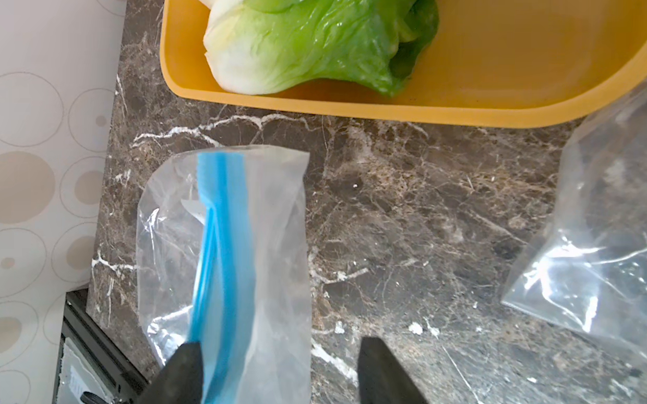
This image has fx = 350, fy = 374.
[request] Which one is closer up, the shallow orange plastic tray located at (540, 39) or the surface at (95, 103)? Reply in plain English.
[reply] It looks like the shallow orange plastic tray located at (540, 39) is nearer.
